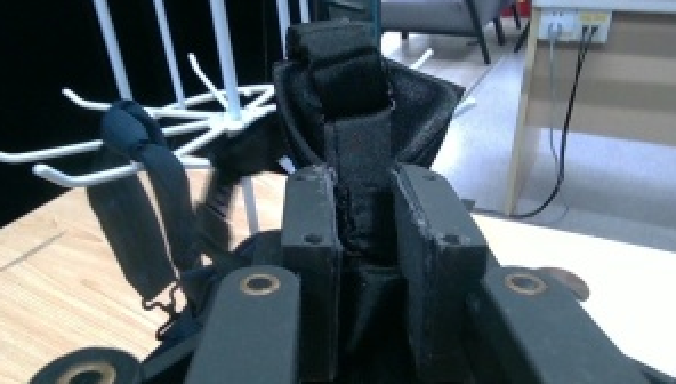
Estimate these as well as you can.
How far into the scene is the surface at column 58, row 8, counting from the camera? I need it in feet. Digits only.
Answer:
3.6
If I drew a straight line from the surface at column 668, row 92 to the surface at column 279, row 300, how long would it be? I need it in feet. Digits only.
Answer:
5.0
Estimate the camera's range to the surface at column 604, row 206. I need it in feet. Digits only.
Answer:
5.5
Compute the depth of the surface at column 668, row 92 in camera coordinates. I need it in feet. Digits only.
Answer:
4.3
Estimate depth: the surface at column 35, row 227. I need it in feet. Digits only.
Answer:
1.7
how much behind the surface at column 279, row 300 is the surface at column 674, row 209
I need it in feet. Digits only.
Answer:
5.2
